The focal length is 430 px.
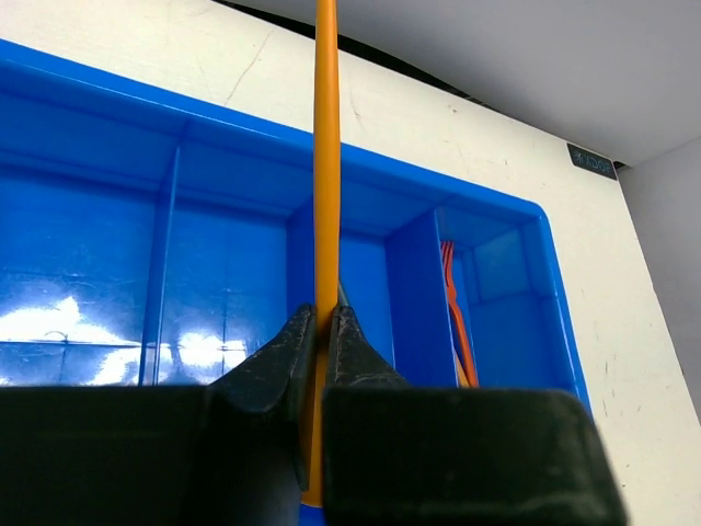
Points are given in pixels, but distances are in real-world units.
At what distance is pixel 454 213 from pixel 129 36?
0.25 m

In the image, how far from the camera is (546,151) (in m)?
0.52

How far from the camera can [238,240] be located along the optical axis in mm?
270

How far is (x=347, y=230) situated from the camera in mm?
311

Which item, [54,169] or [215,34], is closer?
[54,169]

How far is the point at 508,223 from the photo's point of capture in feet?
1.03

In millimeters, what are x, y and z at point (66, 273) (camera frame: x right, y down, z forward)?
(-140, 3, 216)

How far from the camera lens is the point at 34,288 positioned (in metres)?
0.21

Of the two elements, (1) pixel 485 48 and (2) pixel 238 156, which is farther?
(1) pixel 485 48

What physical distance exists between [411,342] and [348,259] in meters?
0.07

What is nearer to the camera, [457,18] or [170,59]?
[170,59]

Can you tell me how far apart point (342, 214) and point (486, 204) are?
0.10 metres

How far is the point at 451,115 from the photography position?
43.9 cm

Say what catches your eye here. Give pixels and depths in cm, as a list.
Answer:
- orange utensil (325, 164): 12.7 cm

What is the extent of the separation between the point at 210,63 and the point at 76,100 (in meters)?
0.15

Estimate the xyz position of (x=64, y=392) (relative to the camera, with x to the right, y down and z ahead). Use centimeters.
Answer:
(-2.3, 1.0, 3.5)

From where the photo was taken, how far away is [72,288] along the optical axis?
21.6 centimetres

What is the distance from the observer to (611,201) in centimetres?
56.9
